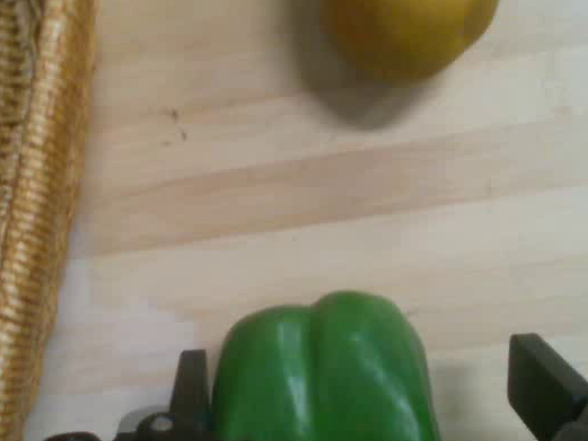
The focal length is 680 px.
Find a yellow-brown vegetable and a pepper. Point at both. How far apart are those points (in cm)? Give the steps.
Yellow-brown vegetable: pixel (410, 19), depth: about 19.5 cm
Pepper: pixel (325, 379), depth: about 18.8 cm
Difference in the image plane: about 10.4 cm
Depth difference = 19.5 - 18.8 = 0.7 cm
Straight-line distance = sqrt(difference in the image plane^2 + depth difference^2) = sqrt(10.4^2 + 0.7^2) = 10.4 cm
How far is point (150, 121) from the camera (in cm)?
25.5
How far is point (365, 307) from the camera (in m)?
0.197
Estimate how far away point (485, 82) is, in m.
0.239
